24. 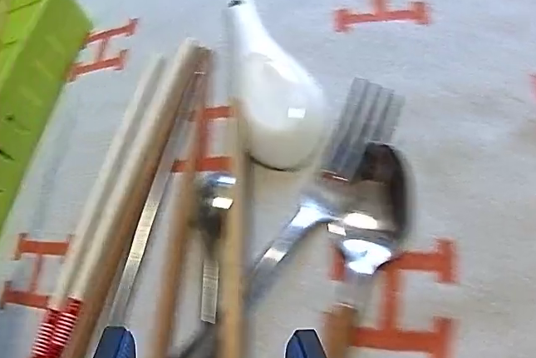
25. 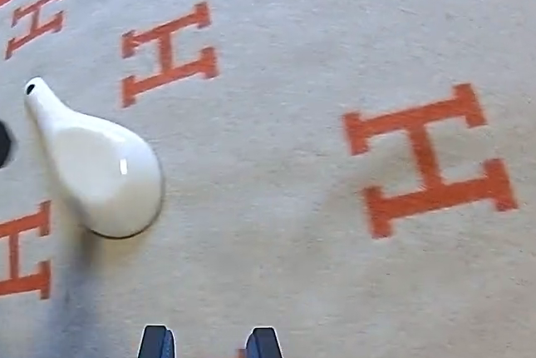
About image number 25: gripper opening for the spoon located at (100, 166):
0.04 meters
